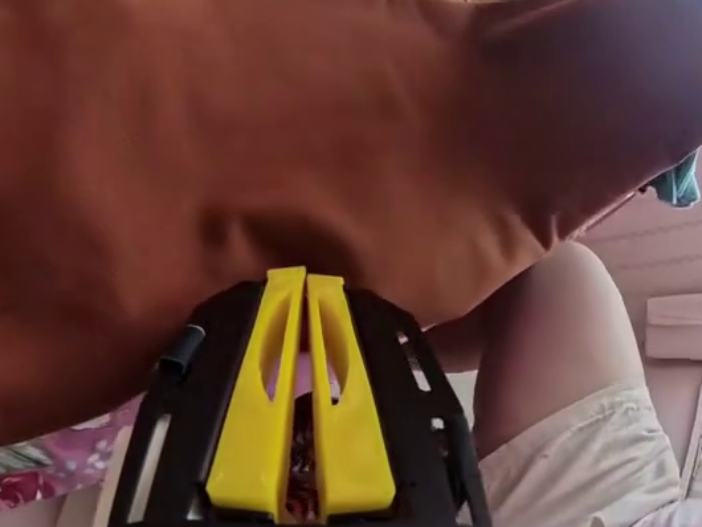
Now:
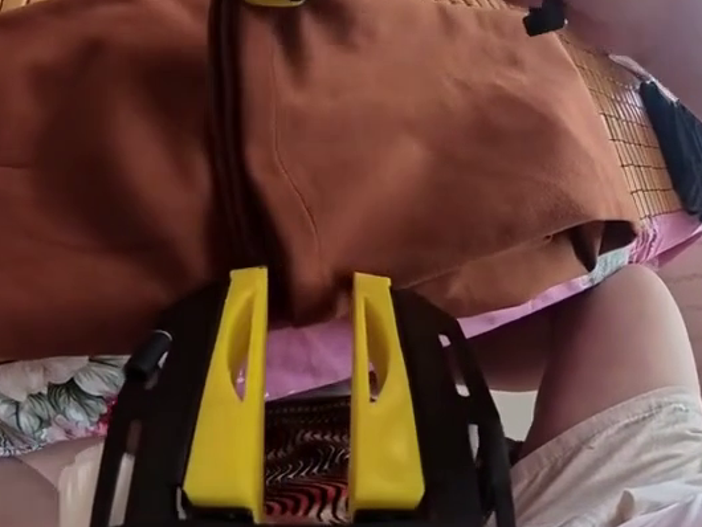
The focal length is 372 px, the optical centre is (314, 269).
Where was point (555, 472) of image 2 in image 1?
[511, 482]
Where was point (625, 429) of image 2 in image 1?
[580, 434]
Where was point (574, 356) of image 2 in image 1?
[516, 348]
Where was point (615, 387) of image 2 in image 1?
[563, 385]
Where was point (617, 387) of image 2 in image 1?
[566, 385]
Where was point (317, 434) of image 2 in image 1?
hidden
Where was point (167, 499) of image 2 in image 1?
on the gripper
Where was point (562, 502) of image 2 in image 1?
[518, 516]
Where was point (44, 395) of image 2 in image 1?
out of view
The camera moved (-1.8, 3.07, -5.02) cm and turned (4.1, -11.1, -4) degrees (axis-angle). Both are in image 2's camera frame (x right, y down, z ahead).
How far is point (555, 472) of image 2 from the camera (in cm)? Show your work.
Match in image 1: (511, 482)
Lens distortion: too large to triangulate
Depth: about 26.6 cm
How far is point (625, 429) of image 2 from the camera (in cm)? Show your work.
Match in image 1: (580, 434)
Lens distortion: too large to triangulate
Depth: about 25.5 cm
